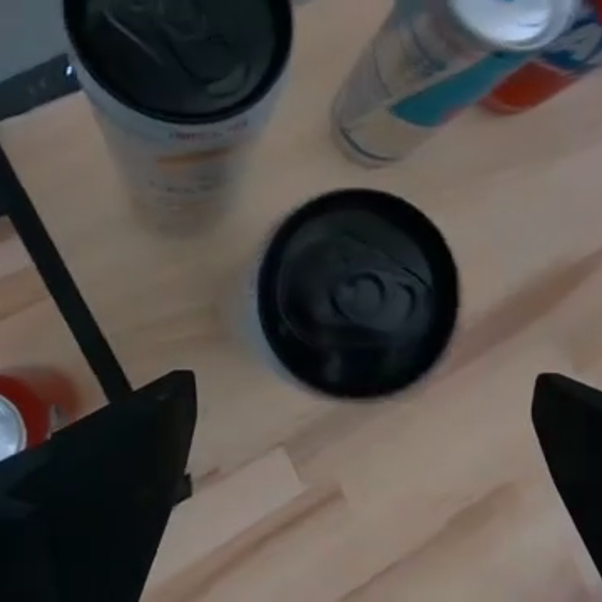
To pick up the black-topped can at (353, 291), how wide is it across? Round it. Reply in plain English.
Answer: I'd say 5 centimetres.
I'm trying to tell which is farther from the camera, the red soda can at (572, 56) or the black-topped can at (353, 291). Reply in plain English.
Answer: It's the red soda can.
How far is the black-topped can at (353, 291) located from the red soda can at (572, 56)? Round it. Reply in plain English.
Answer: roughly 20 centimetres
